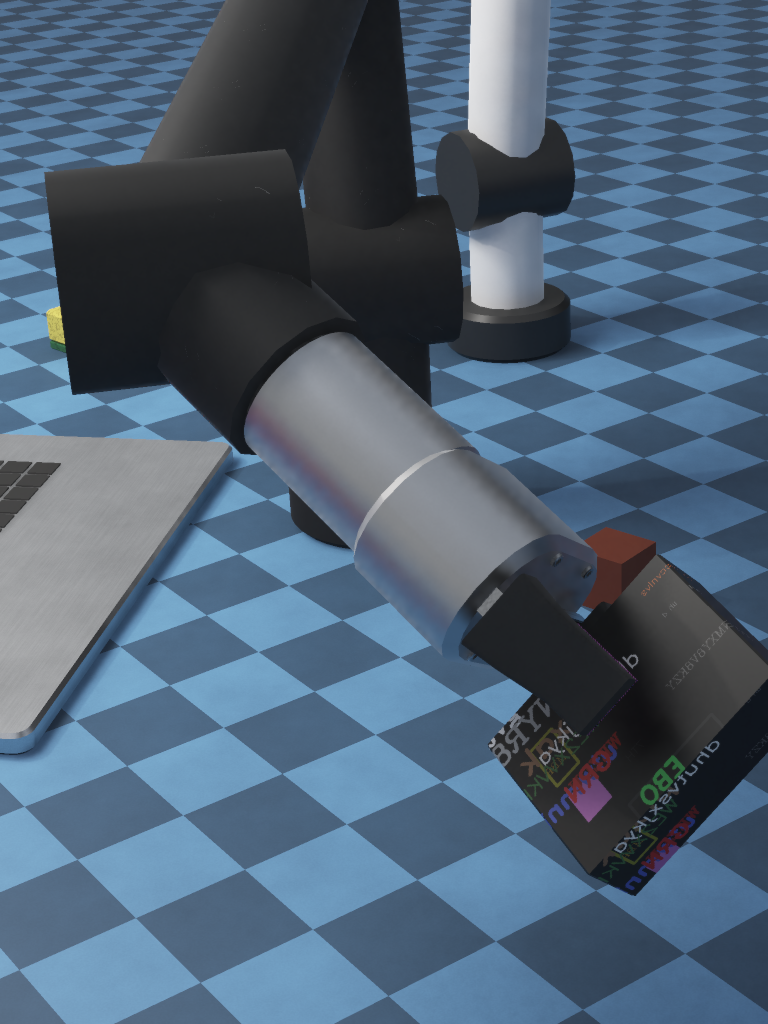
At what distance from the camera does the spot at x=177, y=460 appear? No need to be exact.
approximately 1174 mm
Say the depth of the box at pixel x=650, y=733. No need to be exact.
approximately 593 mm
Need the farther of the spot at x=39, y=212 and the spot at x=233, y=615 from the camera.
the spot at x=39, y=212
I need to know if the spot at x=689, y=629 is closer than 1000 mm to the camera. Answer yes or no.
yes
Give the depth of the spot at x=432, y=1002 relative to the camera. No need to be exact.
approximately 717 mm
